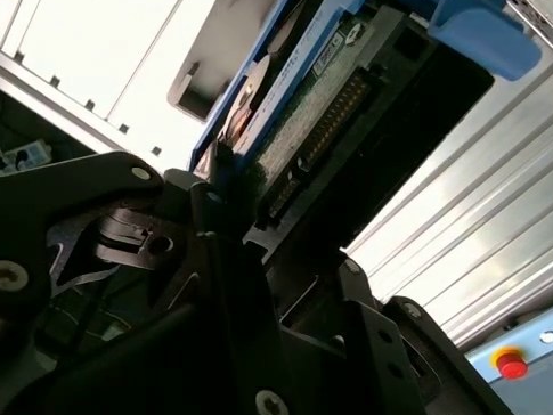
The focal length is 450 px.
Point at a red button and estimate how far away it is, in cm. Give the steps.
Pixel: (511, 365)
Endpoints: (505, 353), (517, 377)
Apparent size = sqrt((517 - 505)**2 + (377 - 353)**2) = 27 px
Actual size ~ 3.0 cm
Depth = focal length * actual size / apparent size = 450 * 3.0 / 27 = 50.0 cm
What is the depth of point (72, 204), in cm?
9.1
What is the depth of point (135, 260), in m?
0.112
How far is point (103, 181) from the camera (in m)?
0.102
